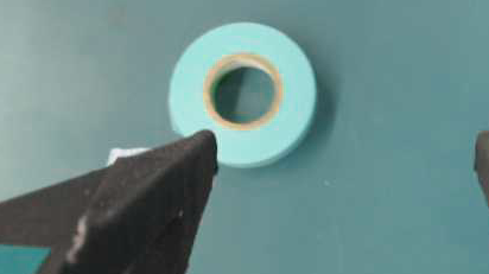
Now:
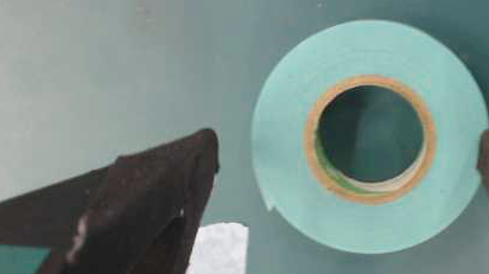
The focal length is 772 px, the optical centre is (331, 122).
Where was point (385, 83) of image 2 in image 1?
[257, 60]
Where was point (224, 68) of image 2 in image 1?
[163, 54]
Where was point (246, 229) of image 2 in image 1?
hidden
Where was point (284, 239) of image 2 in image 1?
hidden
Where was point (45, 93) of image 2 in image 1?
[45, 56]
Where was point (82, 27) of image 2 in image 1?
[79, 20]
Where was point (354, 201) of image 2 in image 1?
[228, 129]
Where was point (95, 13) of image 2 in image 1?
[89, 13]
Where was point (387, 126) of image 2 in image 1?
[258, 99]
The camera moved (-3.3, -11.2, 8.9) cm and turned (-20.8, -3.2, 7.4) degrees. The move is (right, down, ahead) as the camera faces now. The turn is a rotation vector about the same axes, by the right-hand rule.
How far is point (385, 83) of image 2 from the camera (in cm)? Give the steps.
Same point in image 1: (257, 60)
Lens distortion: small
With the camera's turn undone = (257, 60) rotated by (20.8, 3.2, -7.4) degrees = (268, -234)
Shift in y = -234 − 83 = -317 px
Pixels from centre = -234 − 122 = -356 px
Depth = (focal length × move down − pixels from centre × move ahead) ÷ shift = (772 × (-11.2) − (-356) × 8.9) ÷ (-317) = (-8646.4 − (-3168.4)) ÷ (-317) = -5478 ÷ (-317) = 17.3 cm
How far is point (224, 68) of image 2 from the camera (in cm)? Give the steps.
Same point in image 1: (163, 54)
Lens distortion: small
With the camera's turn undone = (163, 54) rotated by (20.8, 3.2, -7.4) degrees = (166, -226)
Shift in y = -226 − 68 = -294 px
Pixels from centre = -226 − 122 = -348 px
Depth = (focal length × move down − pixels from centre × move ahead) ÷ shift = (772 × (-11.2) − (-348) × 8.9) ÷ (-294) = (-8646.4 − (-3097.2)) ÷ (-294) = -5549.2 ÷ (-294) = 18.9 cm
